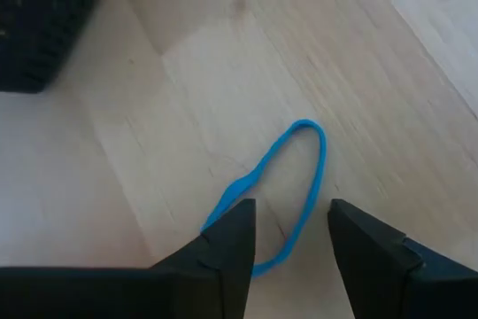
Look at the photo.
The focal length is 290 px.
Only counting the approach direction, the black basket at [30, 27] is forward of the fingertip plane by 0.04 m.
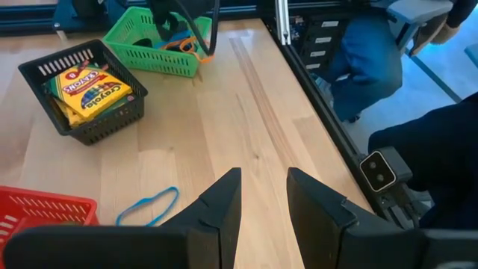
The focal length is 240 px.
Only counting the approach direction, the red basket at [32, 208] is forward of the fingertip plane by 0.11 m.
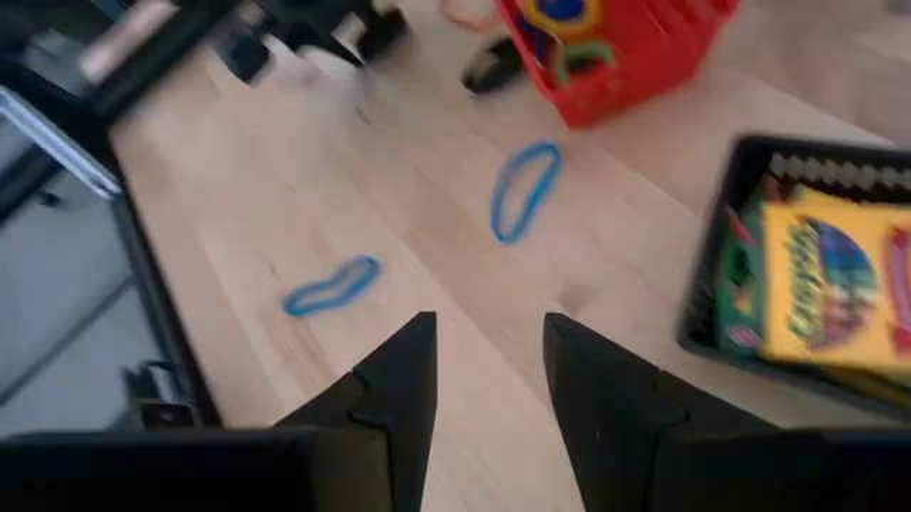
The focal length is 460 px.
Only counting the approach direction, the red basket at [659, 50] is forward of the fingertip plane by 0.19 m.
